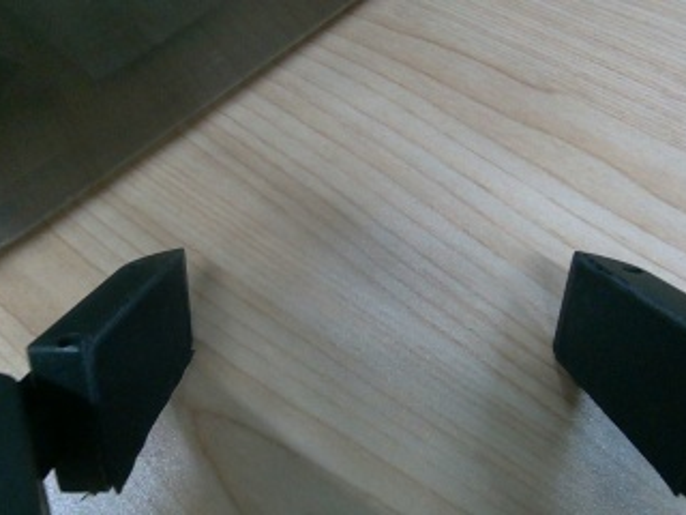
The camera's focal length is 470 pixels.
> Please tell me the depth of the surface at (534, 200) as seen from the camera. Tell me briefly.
Close to 4.7in.
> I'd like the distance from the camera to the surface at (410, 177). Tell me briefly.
4.8in or so.
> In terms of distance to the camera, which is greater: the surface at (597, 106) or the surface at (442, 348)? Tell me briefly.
The surface at (597, 106) is further away.
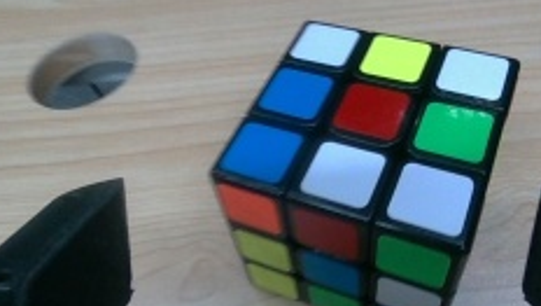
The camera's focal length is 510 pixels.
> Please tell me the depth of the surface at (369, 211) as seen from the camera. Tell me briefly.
Close to 3.9in.
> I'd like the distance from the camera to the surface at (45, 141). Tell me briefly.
8.1in or so.
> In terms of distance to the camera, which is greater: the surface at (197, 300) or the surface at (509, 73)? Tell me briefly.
The surface at (197, 300) is further away.
